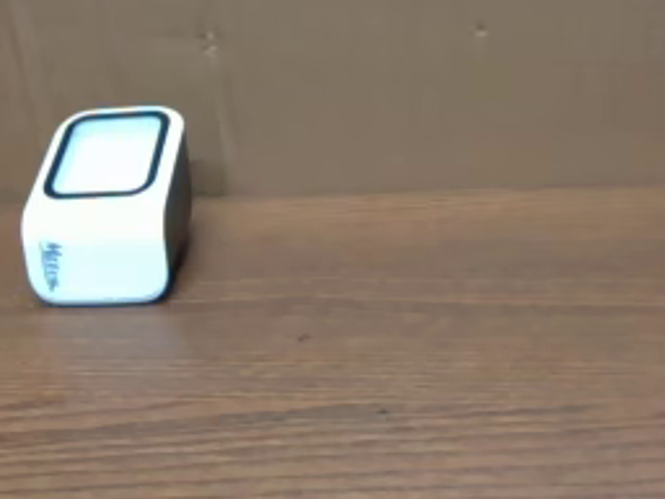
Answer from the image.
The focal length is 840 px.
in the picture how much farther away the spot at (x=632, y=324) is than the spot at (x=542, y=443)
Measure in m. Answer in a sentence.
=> The distance from the camera to the spot at (x=632, y=324) exceeds that to the spot at (x=542, y=443) by 0.077 m.
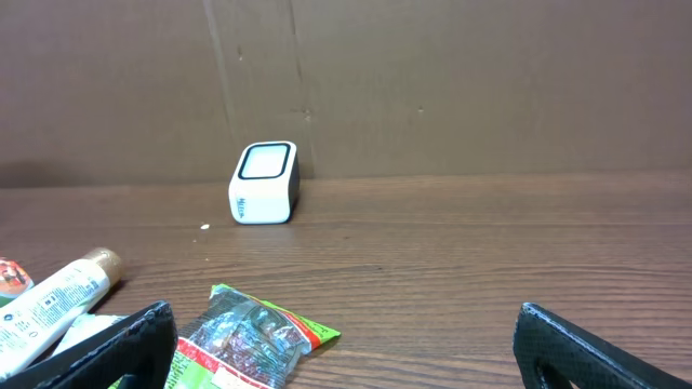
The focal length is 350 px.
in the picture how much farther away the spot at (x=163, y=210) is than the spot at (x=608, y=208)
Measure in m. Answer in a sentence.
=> The distance from the camera to the spot at (x=163, y=210) exceeds that to the spot at (x=608, y=208) by 0.130 m.
